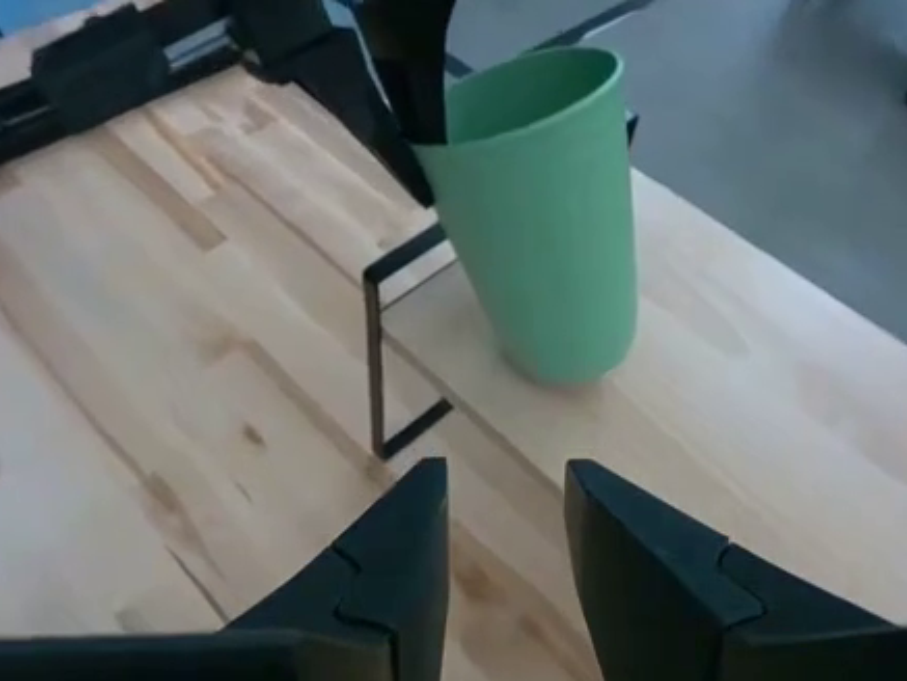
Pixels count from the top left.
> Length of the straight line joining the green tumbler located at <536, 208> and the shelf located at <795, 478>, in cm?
About 17.3 cm.
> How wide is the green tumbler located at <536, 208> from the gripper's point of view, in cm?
About 7.5 cm.
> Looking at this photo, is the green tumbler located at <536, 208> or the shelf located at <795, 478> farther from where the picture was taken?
The shelf.
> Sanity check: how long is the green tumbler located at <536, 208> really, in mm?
About 136 mm.
